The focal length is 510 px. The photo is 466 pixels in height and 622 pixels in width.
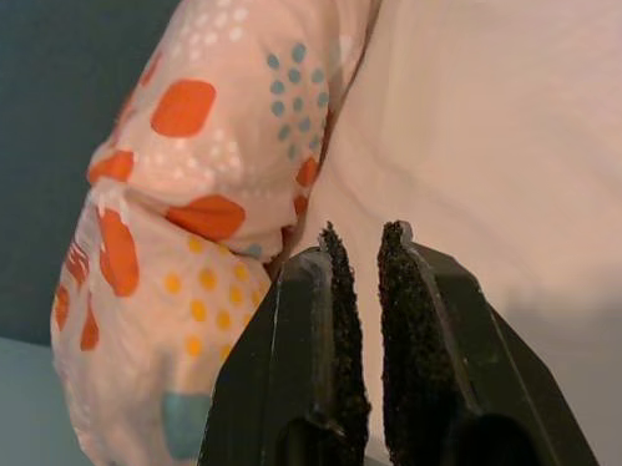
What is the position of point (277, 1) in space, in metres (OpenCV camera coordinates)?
(-0.030, -0.207, 0.442)

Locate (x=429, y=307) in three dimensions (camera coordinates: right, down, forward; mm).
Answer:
(18, 11, 75)

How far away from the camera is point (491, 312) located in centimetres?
7.4

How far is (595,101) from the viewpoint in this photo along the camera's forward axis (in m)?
0.30

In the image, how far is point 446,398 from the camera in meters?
0.07

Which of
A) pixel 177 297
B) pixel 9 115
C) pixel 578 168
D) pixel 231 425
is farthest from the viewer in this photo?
pixel 9 115

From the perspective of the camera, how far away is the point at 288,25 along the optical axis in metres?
0.44

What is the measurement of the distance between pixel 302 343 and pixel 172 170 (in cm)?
34.5

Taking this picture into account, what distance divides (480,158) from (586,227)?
9.1 cm

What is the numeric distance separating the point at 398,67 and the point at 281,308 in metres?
0.41

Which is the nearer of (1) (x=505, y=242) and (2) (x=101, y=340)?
(1) (x=505, y=242)

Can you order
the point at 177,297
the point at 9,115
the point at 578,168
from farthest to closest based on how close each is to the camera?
the point at 9,115, the point at 177,297, the point at 578,168

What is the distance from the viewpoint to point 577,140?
0.980 feet

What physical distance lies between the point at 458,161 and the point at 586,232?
0.11m

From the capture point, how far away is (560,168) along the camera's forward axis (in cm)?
30.1

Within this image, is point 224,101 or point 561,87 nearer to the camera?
point 561,87

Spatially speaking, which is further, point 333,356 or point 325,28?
point 325,28

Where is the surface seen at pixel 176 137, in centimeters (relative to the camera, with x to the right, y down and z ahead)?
(-10.9, -7.7, 40.4)

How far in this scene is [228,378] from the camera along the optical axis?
68 millimetres

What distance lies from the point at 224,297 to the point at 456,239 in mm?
174

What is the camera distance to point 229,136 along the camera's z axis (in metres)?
0.40

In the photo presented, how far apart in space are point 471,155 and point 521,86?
0.06 m

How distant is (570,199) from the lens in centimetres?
29.0
